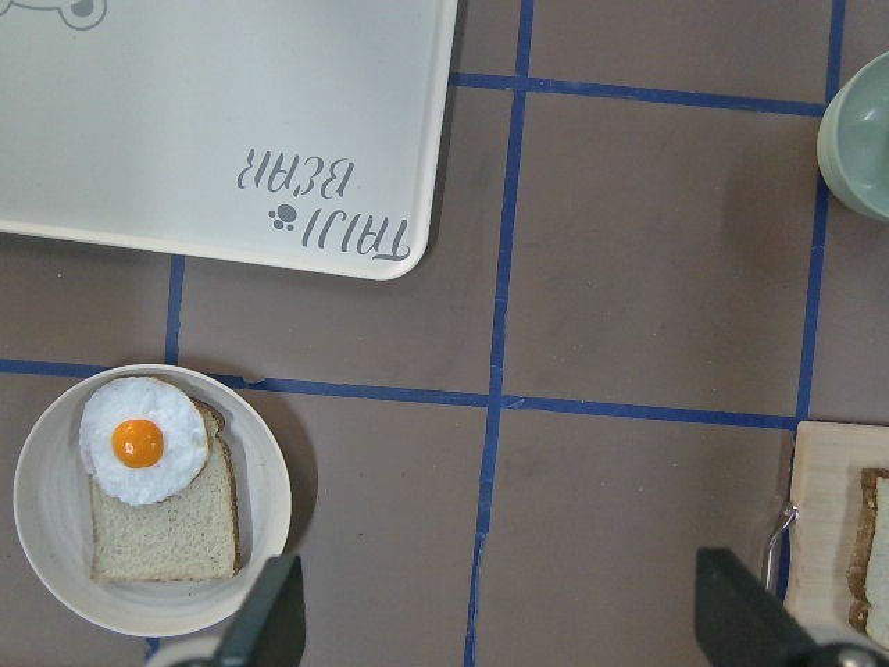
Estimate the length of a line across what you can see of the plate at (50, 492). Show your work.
Real size ≈ 19.9 cm
Edge pixels: (67, 606), (231, 390)
Size in pixels = √((231 - 67)² + (606 - 390)²) = 271 px
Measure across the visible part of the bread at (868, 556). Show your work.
Real size ≈ 12.3 cm
Edge pixels: (868, 468), (868, 634)
Size in pixels = 634 - 468 = 166 px
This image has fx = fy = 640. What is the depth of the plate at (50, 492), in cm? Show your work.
Distance = focal length × real size / size in pixels = 640 × 19.9 / 271 = 47.0 cm
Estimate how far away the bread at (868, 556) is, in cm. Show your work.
Distance = focal length × real size / size in pixels = 640 × 12.3 / 166 = 47.4 cm
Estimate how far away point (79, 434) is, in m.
0.47
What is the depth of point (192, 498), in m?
0.47
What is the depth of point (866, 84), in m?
0.45
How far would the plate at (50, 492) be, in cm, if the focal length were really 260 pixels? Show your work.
Distance = focal length × real size / size in pixels = 260 × 19.9 / 271 = 19.1 cm
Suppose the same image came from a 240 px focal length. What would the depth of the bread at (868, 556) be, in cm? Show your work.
Distance = focal length × real size / size in pixels = 240 × 12.3 / 166 = 17.8 cm
